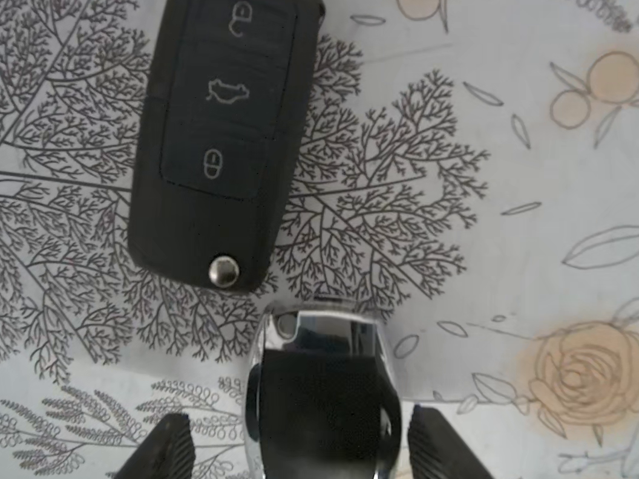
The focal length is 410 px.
Input: To place the chrome key seen at (326, 397) at the flip key seen at (222, 120), which direction across the image would it travel, left or right?
Output: left
Input: Down or up in the picture: which way must the flip key seen at (222, 120) go to end up at the chrome key seen at (326, 397)?
Output: down
